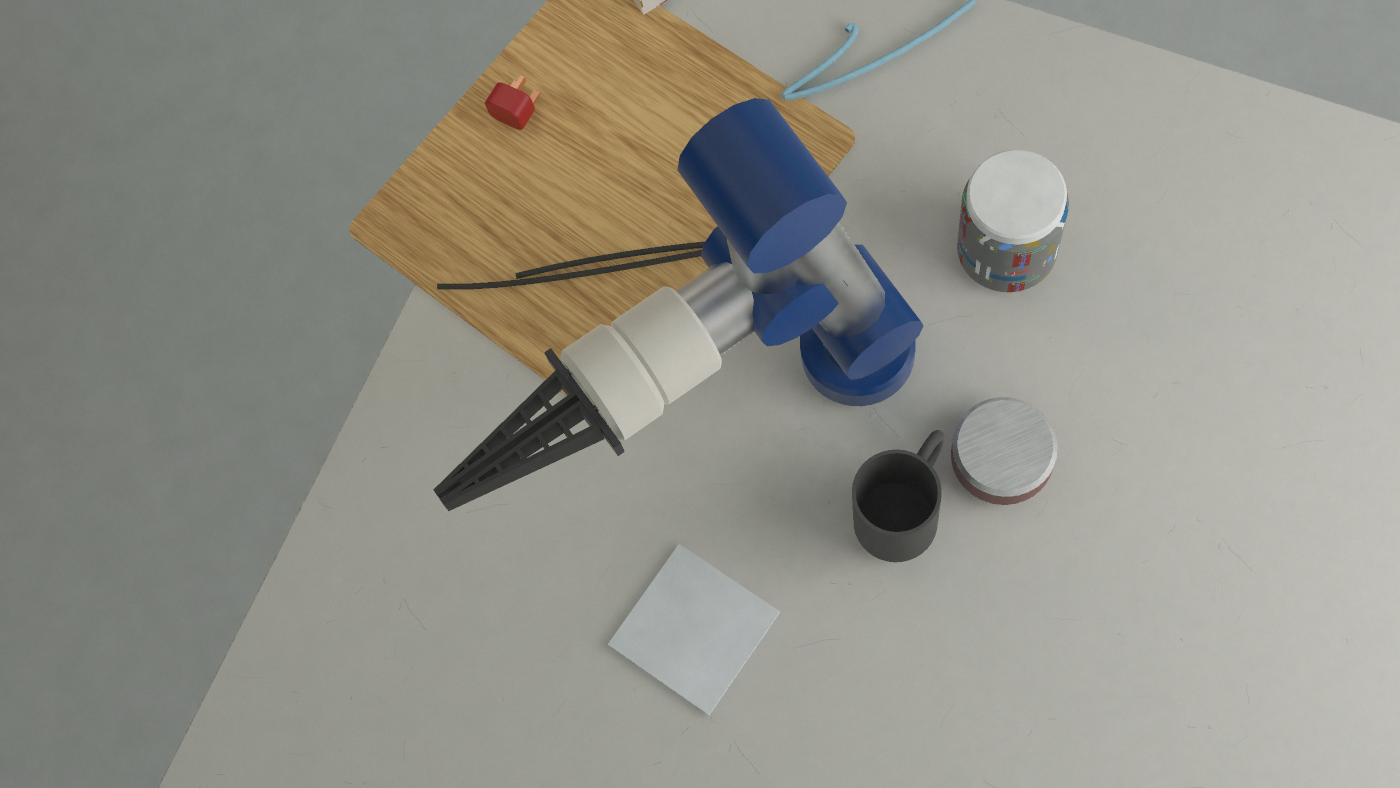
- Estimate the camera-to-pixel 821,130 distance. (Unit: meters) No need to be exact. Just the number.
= 1.5
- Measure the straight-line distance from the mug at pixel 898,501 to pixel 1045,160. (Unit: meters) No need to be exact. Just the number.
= 0.3
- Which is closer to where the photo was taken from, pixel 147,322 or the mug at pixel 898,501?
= mug at pixel 898,501
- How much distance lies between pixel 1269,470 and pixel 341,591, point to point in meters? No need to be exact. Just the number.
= 0.8
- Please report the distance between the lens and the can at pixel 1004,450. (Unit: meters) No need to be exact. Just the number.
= 1.4
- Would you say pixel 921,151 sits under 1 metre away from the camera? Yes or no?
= no
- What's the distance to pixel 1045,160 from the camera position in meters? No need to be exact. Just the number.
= 1.4
